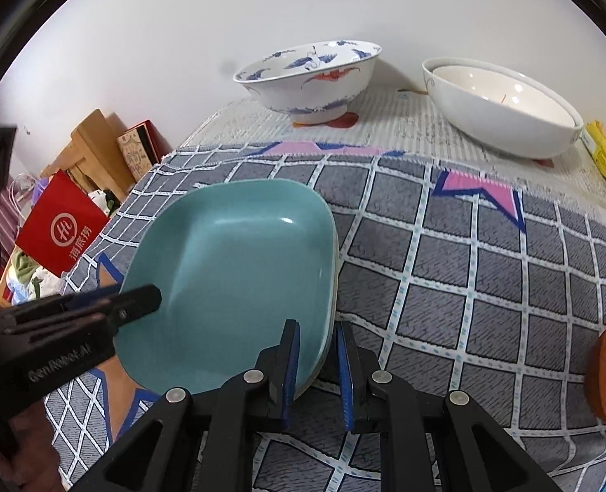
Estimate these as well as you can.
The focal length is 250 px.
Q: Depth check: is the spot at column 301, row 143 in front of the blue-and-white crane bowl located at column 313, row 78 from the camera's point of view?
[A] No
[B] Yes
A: A
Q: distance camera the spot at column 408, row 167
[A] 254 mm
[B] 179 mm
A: B
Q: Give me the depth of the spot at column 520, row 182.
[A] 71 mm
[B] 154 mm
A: B
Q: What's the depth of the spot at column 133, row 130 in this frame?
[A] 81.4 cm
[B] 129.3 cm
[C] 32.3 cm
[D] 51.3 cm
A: D
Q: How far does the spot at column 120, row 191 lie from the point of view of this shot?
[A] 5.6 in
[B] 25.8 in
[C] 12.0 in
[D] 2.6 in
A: B
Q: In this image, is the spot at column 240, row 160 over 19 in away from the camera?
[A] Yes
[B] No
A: B
